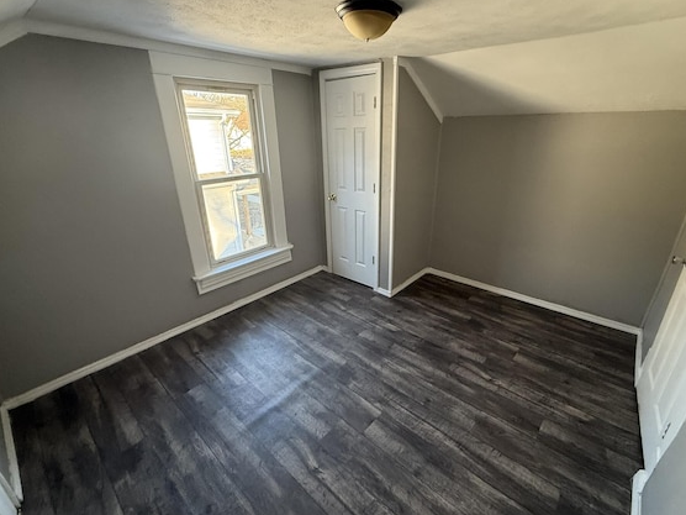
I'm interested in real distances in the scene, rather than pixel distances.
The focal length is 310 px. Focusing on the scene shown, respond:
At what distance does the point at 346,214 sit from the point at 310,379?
5.58 ft

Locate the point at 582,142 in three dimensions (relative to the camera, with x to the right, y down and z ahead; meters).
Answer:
(1.89, -0.90, 2.35)

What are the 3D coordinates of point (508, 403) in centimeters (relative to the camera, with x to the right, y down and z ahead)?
(102, 88, 188)

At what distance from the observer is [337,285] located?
333 centimetres

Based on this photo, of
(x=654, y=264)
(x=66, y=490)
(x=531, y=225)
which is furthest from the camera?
(x=531, y=225)

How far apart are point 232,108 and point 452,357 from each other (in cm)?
264

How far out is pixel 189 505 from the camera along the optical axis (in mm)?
1439

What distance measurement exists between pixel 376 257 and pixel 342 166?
37.9 inches

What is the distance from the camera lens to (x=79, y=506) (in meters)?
1.45

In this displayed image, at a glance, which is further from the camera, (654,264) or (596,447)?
(654,264)

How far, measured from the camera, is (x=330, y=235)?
347 cm

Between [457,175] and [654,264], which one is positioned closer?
[654,264]

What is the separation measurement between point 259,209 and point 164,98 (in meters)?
1.14

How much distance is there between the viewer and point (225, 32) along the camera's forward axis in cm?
177

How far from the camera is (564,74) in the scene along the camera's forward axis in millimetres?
1989

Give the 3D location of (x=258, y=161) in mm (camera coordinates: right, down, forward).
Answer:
(-762, -881, 2838)

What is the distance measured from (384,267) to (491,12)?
2.11 metres

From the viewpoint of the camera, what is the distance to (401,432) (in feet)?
5.67

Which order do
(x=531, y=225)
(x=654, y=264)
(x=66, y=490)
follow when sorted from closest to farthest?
(x=66, y=490) → (x=654, y=264) → (x=531, y=225)

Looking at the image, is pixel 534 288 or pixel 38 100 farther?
pixel 534 288

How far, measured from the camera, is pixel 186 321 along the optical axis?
2.65 metres

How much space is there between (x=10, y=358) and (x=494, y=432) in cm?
282

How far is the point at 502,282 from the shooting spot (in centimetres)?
308
